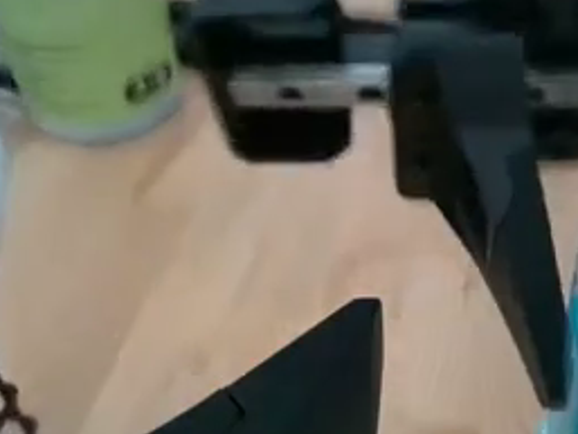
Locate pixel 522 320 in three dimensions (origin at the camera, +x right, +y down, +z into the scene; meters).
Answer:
(0.044, 0.020, 0.132)

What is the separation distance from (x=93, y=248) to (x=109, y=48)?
126 millimetres

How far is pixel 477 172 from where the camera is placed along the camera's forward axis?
0.472 ft

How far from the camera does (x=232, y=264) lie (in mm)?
434

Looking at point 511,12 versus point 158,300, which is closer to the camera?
point 511,12

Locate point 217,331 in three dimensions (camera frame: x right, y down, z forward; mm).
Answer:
(-35, 60, 401)

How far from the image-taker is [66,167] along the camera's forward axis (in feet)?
1.669

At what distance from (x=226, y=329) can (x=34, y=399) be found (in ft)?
0.304

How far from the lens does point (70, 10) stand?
0.455 meters

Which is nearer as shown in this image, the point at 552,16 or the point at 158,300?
the point at 552,16

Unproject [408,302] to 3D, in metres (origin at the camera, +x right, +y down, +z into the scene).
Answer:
(0.066, 0.047, 0.399)

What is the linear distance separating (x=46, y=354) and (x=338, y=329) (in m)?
0.338

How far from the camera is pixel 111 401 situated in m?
0.378

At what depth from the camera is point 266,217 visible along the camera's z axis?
1.506 ft

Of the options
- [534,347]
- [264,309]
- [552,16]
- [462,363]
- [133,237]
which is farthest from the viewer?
[133,237]

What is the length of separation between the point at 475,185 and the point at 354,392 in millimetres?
71

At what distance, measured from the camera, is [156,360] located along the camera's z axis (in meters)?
0.391

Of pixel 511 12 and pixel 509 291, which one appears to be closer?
pixel 509 291

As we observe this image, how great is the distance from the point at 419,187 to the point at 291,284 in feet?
0.789

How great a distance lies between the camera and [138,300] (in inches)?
16.63

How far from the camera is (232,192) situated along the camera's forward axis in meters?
0.477

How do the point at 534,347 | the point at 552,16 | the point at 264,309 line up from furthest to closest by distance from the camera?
the point at 264,309 > the point at 552,16 > the point at 534,347

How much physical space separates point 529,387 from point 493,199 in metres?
0.241
